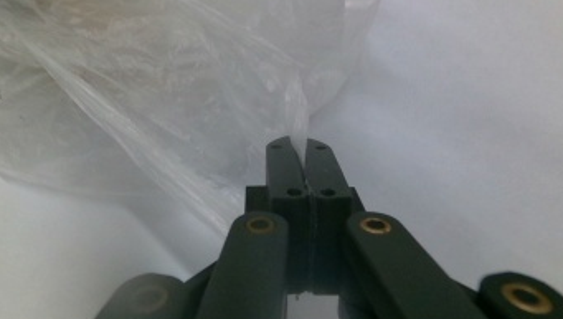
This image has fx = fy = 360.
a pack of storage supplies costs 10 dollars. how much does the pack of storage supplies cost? 10 dollars
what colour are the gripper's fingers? they're black.
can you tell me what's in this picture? a robot gripper is pinching a bit of thin, see-through plastic that looks like a bag, over a plain pale surface.
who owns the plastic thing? can't tell from the photo
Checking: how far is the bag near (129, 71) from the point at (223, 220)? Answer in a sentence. It's about 94 mm.
